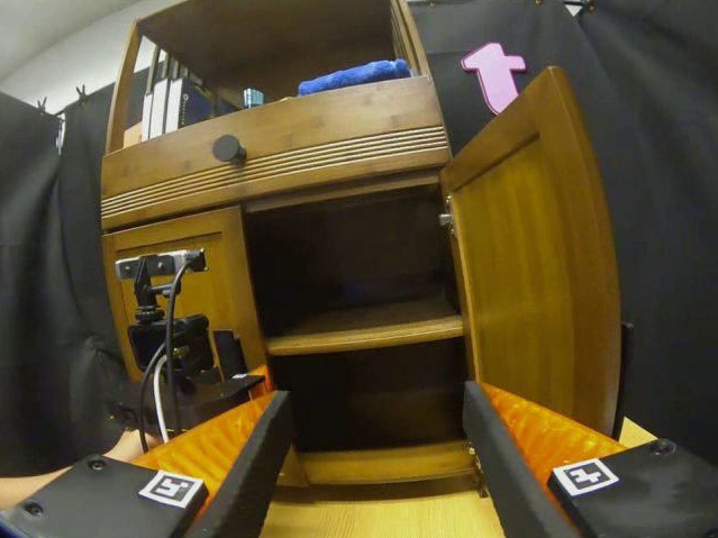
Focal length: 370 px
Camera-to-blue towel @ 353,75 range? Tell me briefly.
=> That's 0.45 m.
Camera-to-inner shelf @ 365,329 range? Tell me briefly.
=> That's 0.51 m.
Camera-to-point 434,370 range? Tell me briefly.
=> That's 0.78 m.
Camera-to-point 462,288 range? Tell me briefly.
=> That's 0.41 m.
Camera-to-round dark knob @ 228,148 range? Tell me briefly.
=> That's 0.40 m.
